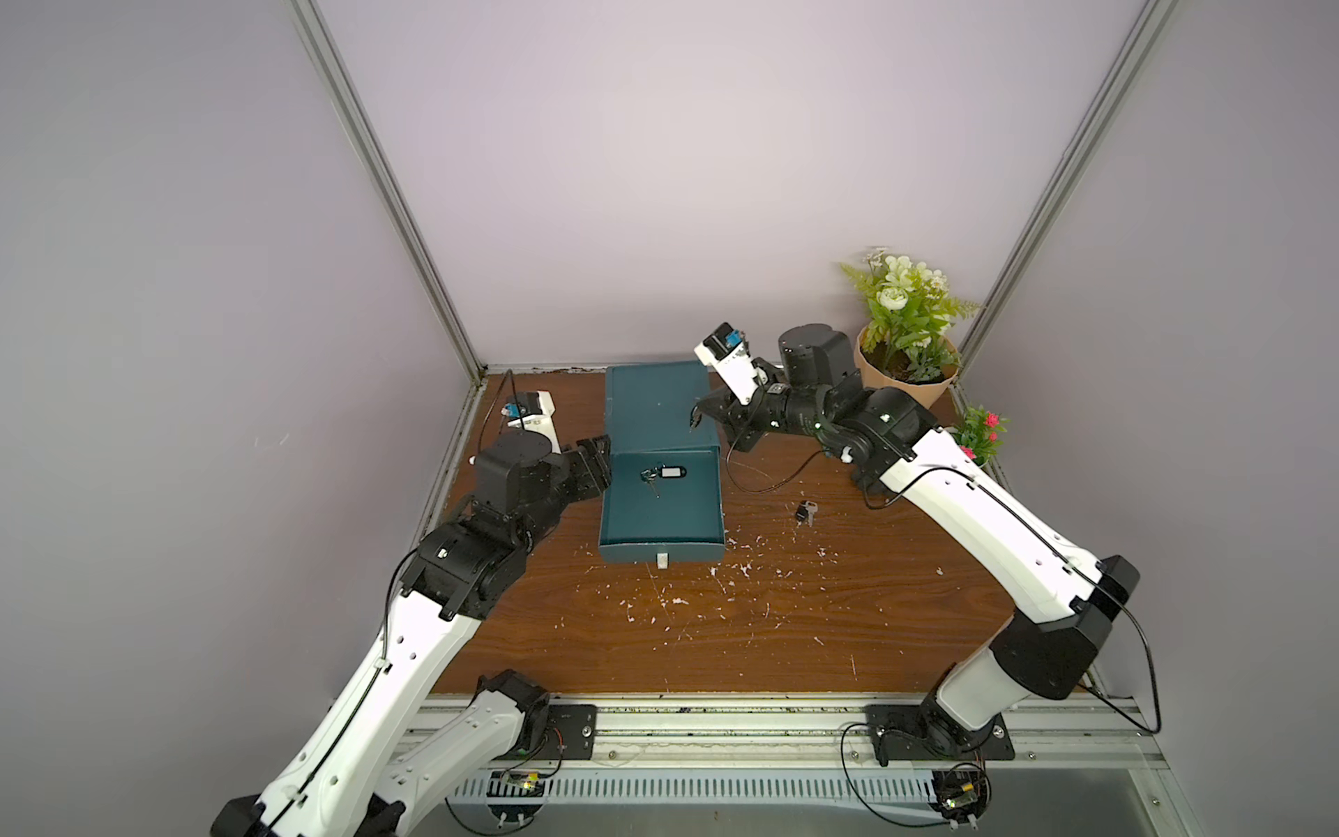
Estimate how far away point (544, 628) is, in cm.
85.9
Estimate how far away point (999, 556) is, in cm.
44.3
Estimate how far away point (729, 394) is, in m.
0.595
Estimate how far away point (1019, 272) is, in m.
1.015
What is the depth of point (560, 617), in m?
0.866
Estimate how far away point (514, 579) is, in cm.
48.5
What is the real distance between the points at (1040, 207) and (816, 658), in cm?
90.0
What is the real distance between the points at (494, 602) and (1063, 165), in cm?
110.5
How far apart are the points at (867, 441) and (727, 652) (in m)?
0.514
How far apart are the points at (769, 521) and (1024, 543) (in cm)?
56.2
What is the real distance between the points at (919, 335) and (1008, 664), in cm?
64.2
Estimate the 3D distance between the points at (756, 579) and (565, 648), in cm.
34.2
